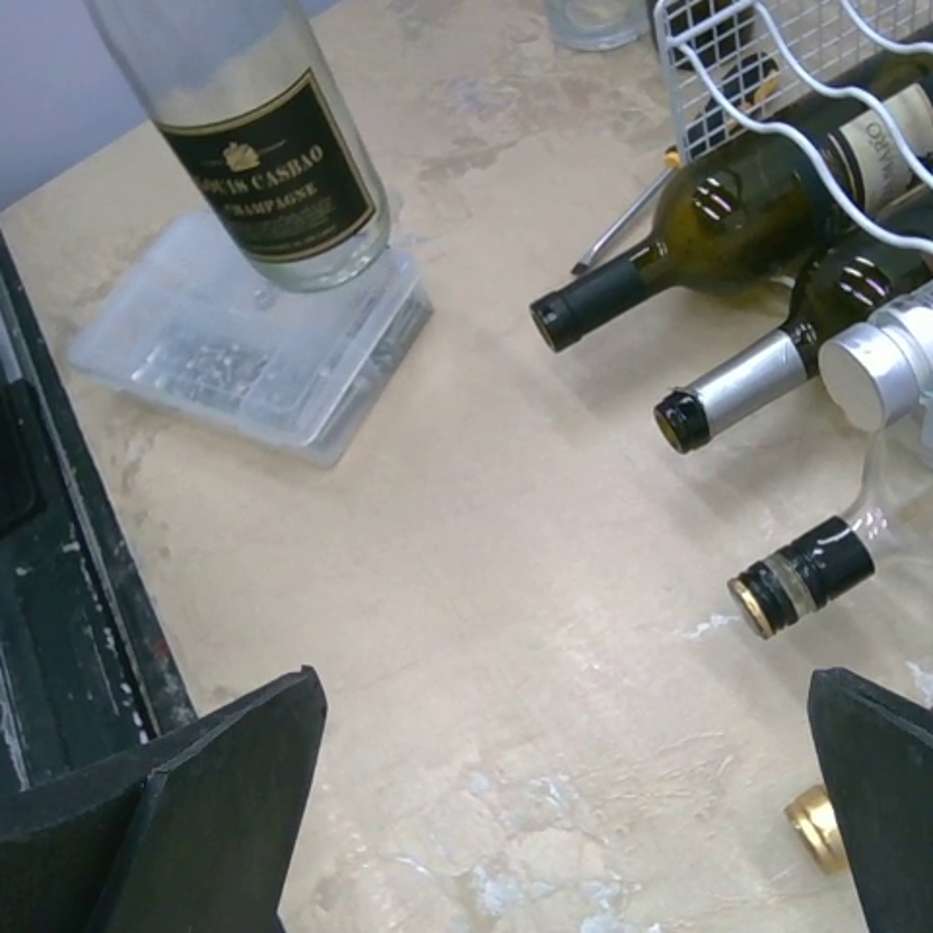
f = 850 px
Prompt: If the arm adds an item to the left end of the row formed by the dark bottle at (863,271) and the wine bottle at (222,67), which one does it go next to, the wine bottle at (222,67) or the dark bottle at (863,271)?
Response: the wine bottle

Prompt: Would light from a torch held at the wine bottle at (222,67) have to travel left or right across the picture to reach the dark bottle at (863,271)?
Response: right

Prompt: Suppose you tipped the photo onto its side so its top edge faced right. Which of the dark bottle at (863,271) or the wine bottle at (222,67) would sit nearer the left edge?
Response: the dark bottle

